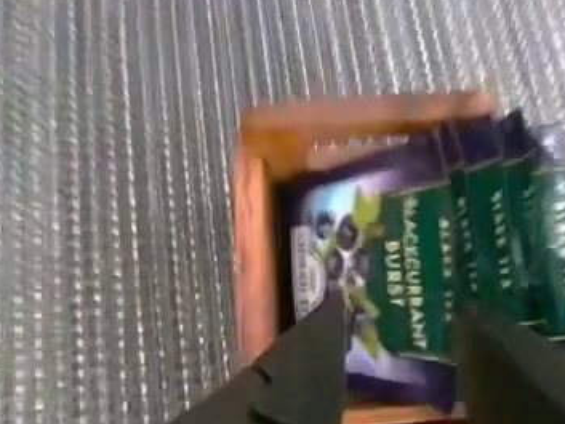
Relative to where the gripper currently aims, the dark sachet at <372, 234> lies 0.006m to the left and 0.005m up.
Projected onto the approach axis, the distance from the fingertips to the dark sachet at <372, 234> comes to 0.035m.
